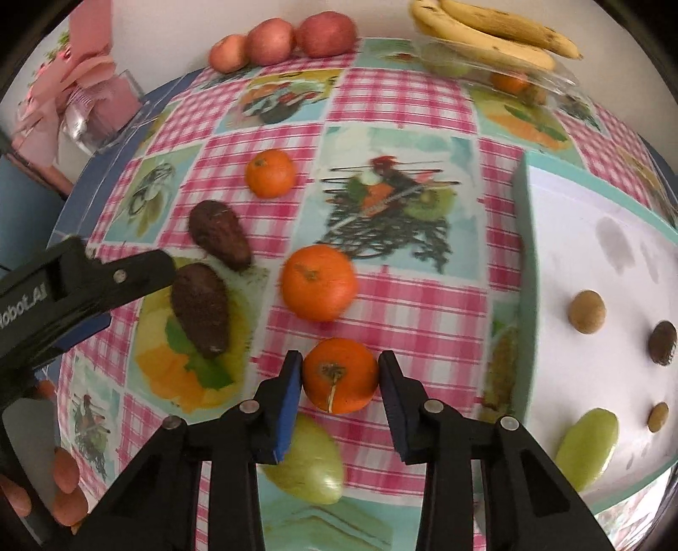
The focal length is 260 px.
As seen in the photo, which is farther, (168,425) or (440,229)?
(440,229)

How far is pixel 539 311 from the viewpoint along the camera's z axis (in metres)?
0.10

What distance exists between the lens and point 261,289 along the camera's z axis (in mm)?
155

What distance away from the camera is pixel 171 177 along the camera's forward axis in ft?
0.67

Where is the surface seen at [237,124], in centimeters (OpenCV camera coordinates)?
(-10.0, -16.7, 20.7)

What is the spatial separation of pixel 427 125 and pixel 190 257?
0.688ft

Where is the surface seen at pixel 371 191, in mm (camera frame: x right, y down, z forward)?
(22, -66, 162)

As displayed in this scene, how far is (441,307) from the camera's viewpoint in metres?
0.14

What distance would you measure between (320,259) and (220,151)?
173 mm

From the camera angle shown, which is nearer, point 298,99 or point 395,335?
point 395,335

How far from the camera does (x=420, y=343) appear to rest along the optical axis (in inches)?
5.19

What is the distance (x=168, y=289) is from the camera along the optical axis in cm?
16.8

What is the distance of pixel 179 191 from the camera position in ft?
0.64

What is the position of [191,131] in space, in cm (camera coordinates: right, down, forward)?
(-16.8, -18.4, 22.2)

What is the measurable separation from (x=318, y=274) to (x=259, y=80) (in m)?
0.29

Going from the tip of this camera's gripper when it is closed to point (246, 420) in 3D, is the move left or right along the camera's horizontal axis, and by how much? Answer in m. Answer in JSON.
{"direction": "left", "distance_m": 0.028}

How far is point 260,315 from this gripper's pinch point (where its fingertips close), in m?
0.06

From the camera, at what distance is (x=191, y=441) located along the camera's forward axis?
60mm

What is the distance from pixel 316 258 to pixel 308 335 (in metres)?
0.05

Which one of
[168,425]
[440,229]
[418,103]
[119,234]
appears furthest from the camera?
[119,234]

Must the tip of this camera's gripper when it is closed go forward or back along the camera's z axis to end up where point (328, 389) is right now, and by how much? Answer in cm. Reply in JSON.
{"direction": "back", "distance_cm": 2.7}

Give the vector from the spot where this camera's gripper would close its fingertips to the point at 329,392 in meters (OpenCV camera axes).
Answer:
(-0.004, 0.005, -0.027)

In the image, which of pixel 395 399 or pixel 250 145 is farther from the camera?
pixel 250 145

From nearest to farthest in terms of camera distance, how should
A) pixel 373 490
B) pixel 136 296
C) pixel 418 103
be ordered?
1. pixel 136 296
2. pixel 373 490
3. pixel 418 103

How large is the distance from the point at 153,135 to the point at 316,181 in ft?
0.96

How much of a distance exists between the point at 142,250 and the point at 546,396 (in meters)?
0.32

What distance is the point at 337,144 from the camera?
176 millimetres
